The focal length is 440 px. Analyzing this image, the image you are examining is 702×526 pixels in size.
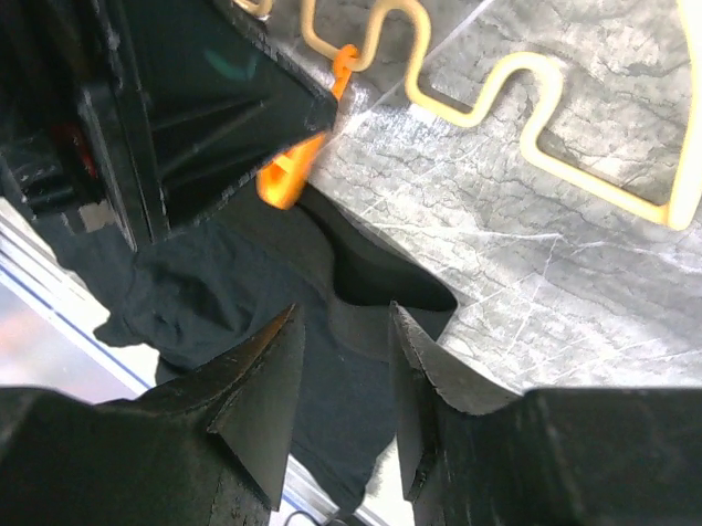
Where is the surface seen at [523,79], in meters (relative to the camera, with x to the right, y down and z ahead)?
(0.059, -0.063, 0.147)

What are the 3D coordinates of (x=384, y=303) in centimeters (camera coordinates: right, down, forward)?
(1.6, 2.0, 21.5)

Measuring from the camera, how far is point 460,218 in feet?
0.598

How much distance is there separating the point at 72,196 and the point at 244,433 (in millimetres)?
74

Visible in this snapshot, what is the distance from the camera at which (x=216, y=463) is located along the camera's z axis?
0.065 m

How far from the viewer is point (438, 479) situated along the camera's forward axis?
62 mm

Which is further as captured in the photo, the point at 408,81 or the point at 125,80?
the point at 408,81

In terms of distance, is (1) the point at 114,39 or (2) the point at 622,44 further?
(2) the point at 622,44

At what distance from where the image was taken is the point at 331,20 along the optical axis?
168 mm

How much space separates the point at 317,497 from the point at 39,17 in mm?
369

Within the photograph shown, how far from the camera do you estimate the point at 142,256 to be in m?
0.298

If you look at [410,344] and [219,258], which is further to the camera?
[219,258]

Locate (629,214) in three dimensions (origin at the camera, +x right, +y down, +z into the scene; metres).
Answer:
(0.099, -0.017, 0.151)

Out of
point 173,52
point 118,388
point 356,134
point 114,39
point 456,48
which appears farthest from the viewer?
point 118,388

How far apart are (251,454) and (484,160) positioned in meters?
0.133

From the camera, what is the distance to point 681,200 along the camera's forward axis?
5.57 inches

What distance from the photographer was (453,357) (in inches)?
3.80

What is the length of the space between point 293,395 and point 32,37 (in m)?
0.107

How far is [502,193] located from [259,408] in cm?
12.5

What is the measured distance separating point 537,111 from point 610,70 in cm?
2.4

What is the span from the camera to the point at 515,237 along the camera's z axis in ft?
0.573

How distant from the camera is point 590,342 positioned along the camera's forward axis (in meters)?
0.181

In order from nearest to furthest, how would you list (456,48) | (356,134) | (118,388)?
(456,48) < (356,134) < (118,388)
